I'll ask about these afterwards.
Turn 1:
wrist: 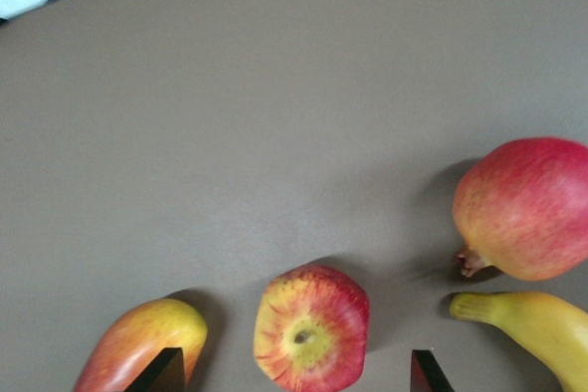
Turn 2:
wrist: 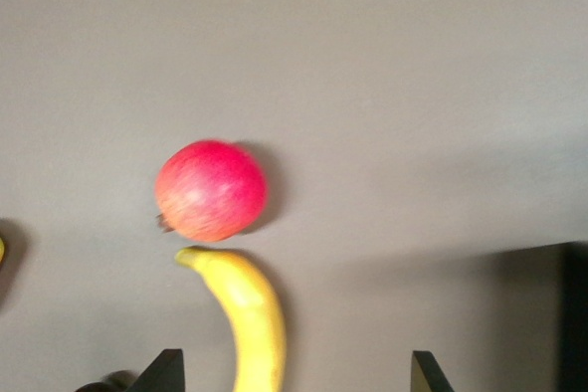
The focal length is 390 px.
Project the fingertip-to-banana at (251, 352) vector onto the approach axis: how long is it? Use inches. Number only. 5.4
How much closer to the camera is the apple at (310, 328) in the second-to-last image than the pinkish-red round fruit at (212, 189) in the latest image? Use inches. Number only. 2.3
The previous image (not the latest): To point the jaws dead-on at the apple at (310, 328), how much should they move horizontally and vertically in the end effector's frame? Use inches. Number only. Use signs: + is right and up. [+0.2, +0.2]
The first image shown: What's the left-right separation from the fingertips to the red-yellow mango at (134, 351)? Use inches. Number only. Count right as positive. -4.0
